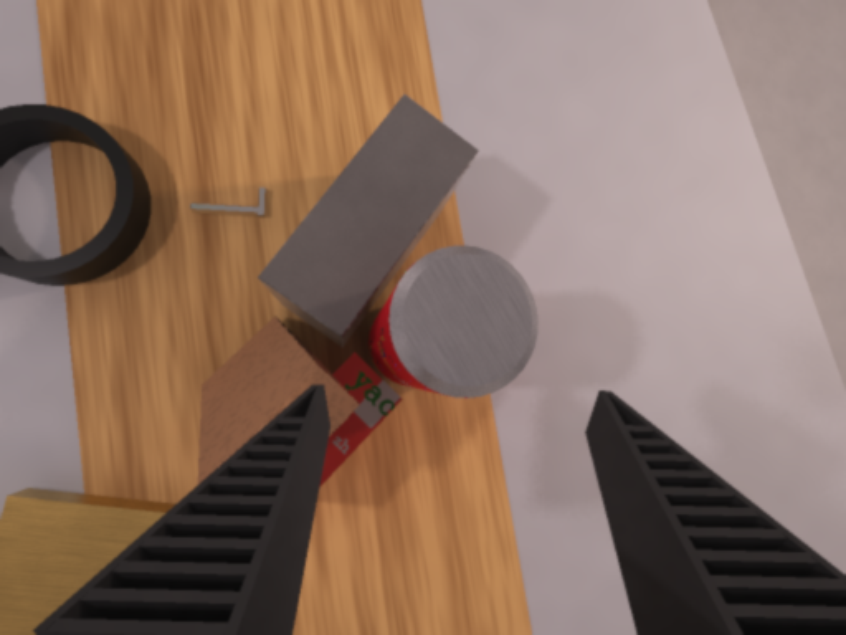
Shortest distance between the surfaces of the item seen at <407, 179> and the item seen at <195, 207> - 4 centimeters
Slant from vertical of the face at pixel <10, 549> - 90°
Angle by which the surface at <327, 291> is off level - 0°
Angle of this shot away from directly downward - 12°
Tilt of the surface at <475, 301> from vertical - 90°
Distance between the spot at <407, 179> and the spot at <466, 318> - 9 centimeters
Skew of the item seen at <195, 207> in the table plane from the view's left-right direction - 0°
